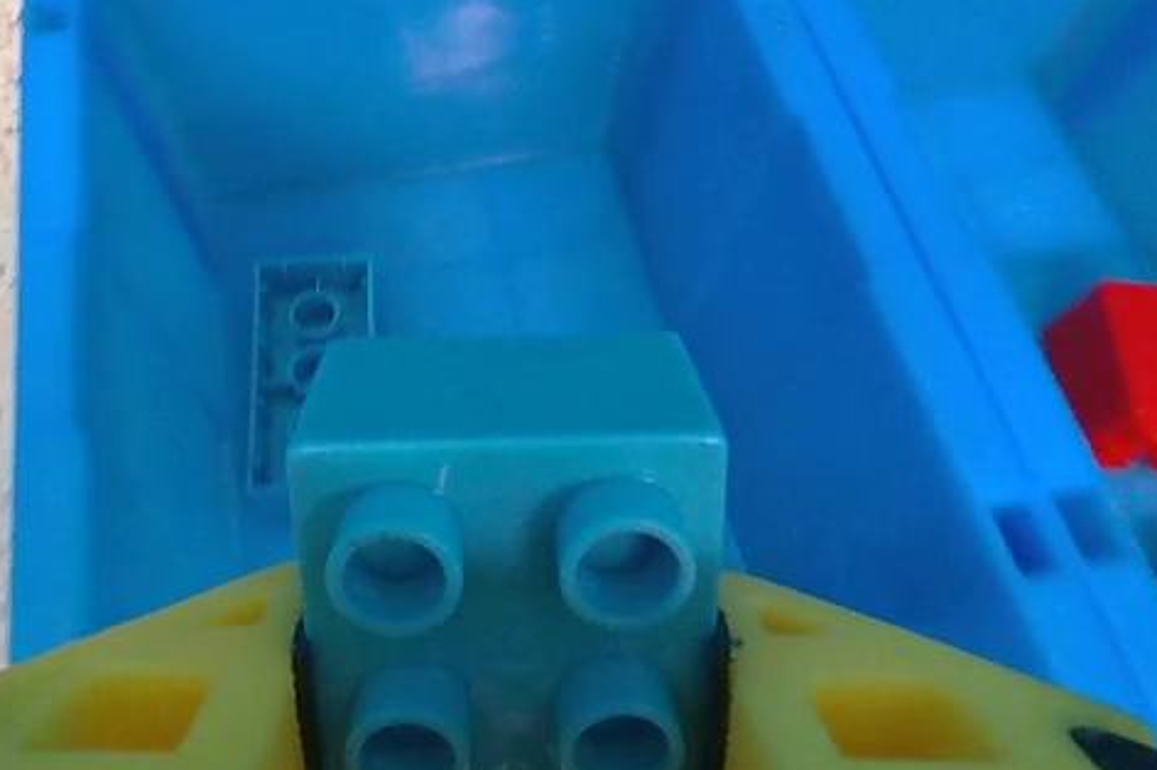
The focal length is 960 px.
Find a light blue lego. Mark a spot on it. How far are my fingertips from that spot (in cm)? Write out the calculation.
Where the fingertips would meet: at (515, 621), depth ≈ 9.3 cm
Light blue lego: at (511, 499), depth ≈ 6.8 cm
Forward = object depth − fingertip depth = 6.8 − 9.3 = -2.5 cm
Right of the fingertips ≈ -0.1 cm
Down from the fingertips ≈ -1.8 cm
Straight-line distance = √(forward² + right² + down²) = √((-2.5)² + (-0.1)² + (-1.8)²) = 3.1 cm
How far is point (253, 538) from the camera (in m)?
0.240
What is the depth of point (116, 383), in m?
0.167
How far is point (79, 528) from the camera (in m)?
0.138
